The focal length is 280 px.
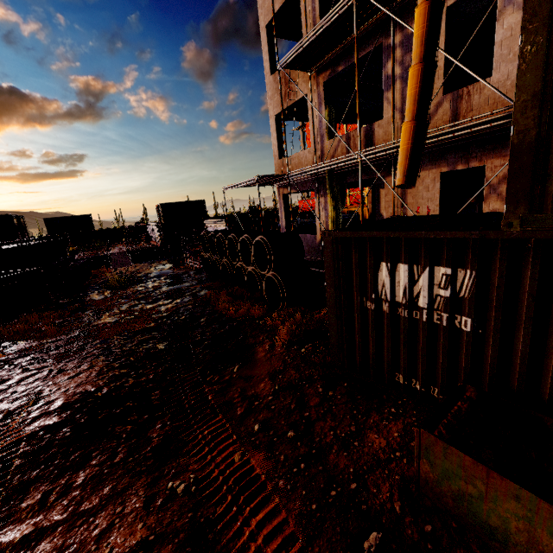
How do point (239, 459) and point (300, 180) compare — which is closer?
point (239, 459)

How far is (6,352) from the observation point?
304 inches

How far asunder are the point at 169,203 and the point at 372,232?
126 feet

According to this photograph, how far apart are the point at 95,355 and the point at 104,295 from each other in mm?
7417

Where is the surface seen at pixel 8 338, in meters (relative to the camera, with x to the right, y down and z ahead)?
(-8.44, 1.94, 8.70)

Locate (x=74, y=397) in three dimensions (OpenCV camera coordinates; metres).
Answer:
(-3.73, 2.24, 5.11)

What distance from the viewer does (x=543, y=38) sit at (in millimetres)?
2332

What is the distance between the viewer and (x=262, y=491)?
306 cm

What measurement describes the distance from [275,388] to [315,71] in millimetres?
12068

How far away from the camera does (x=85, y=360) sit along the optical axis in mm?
6758

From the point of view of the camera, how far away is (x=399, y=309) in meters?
3.96

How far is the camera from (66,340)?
27.2 feet

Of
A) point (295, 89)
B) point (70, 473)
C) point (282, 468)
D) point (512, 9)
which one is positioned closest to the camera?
point (282, 468)

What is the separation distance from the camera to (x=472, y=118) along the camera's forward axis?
566 centimetres

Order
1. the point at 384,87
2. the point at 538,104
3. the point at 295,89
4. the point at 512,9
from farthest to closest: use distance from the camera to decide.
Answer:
the point at 295,89
the point at 384,87
the point at 512,9
the point at 538,104

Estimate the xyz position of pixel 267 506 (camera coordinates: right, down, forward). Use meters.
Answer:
(-0.09, 2.41, 2.89)

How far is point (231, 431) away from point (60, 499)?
6.85 ft

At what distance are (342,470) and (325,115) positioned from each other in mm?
12249

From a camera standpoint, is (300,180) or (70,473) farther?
(300,180)

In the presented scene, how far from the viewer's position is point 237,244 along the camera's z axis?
1038 cm

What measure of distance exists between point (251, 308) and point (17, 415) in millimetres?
5339

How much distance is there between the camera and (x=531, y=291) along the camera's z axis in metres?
2.78

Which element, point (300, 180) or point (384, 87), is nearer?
point (384, 87)
